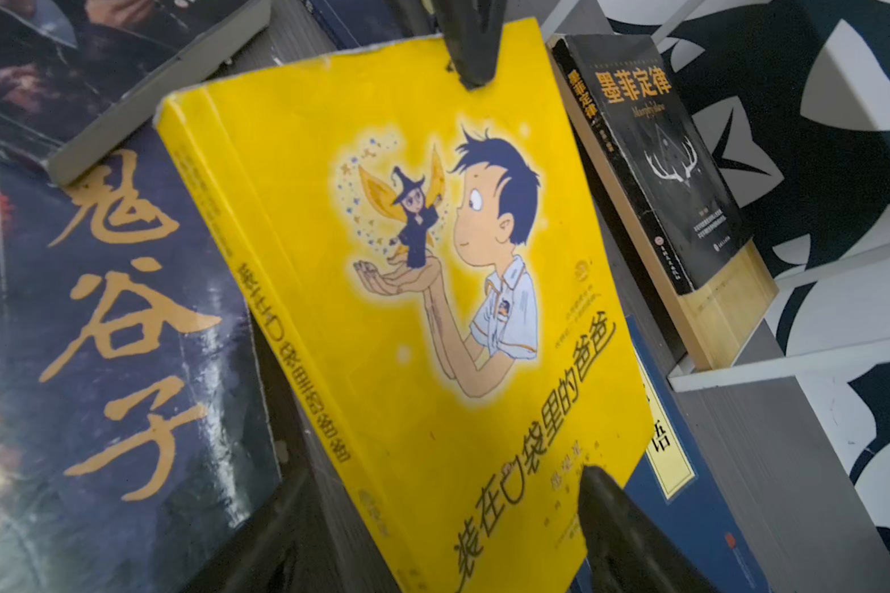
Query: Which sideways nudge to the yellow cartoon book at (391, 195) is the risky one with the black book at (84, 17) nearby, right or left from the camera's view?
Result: Left.
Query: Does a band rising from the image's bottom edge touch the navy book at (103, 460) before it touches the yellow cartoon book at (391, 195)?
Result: Yes.
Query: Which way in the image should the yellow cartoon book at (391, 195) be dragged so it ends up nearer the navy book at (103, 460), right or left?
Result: Left.
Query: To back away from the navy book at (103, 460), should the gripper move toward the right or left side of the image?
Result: Right.
